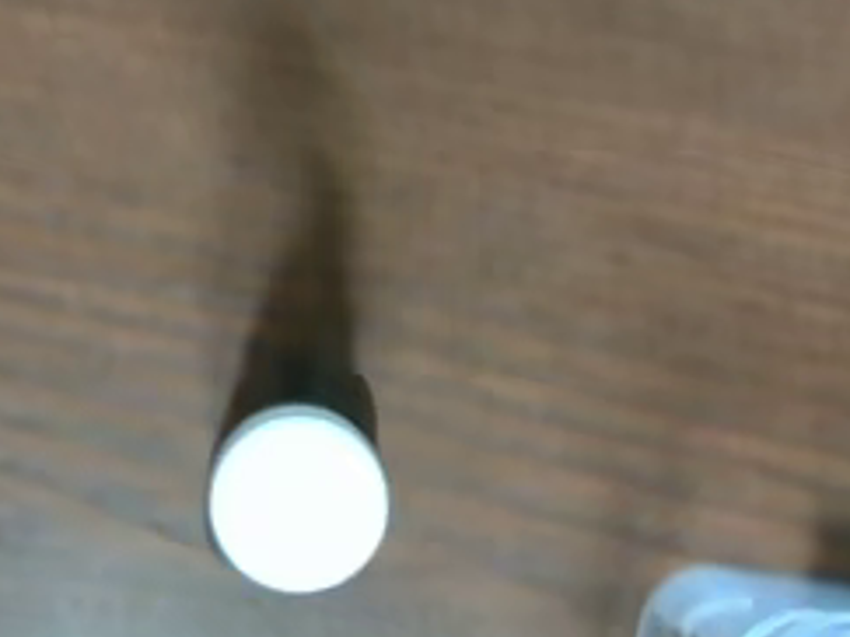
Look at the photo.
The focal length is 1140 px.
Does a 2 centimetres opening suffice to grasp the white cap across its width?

No

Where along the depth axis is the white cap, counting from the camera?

18.7 centimetres

